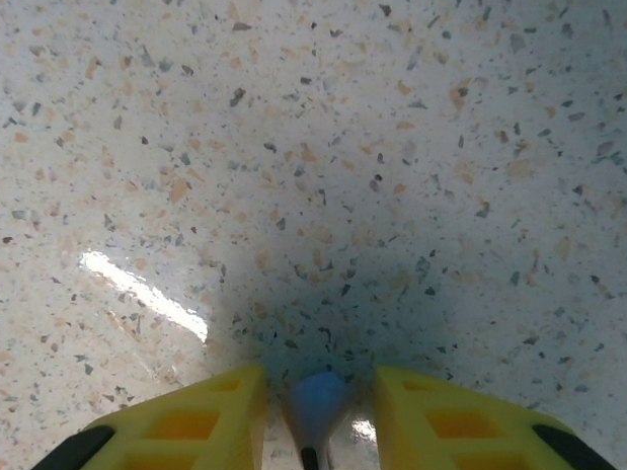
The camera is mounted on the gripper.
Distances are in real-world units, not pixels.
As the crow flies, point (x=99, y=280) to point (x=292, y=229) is 4.8 cm.
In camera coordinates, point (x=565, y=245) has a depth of 8.6 cm.
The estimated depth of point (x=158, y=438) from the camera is 6.7 cm.
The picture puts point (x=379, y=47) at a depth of 8.2 cm.
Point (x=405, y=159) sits 8.5 cm from the camera.
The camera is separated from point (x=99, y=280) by 9.3 cm.
